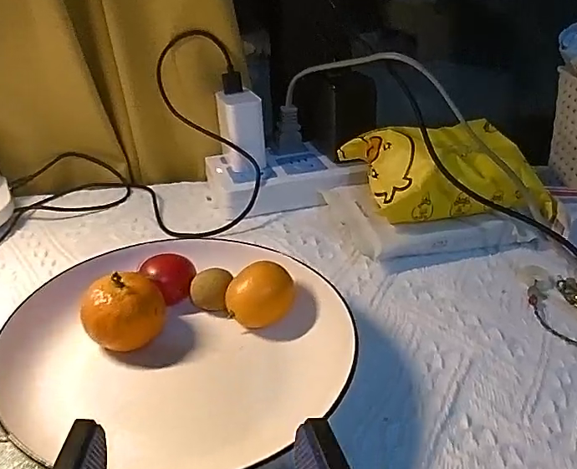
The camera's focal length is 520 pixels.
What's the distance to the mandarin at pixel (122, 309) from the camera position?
From the lens, the mandarin at pixel (122, 309) is about 0.241 m away.
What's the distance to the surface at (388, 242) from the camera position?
From the lens, the surface at (388, 242) is about 0.329 m away.
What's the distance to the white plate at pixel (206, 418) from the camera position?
From the lens, the white plate at pixel (206, 418) is about 0.221 m away.
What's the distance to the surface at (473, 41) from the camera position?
From the lens, the surface at (473, 41) is about 0.501 m away.
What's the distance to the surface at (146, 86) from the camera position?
From the lens, the surface at (146, 86) is about 0.399 m away.
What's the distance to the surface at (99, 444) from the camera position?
From the lens, the surface at (99, 444) is about 0.103 m away.
